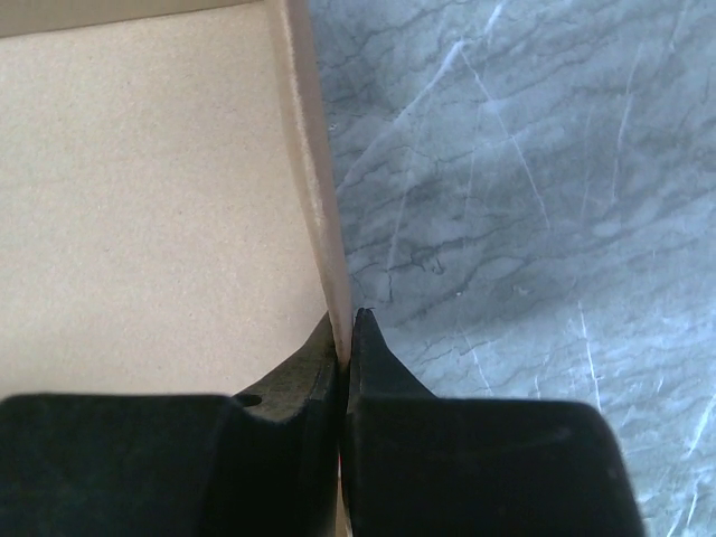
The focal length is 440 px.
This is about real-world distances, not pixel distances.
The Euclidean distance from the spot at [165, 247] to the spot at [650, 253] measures 173mm.
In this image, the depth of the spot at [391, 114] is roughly 140mm.
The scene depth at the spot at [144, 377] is 171mm.
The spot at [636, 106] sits 141mm from the camera.
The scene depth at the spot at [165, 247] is 152mm.
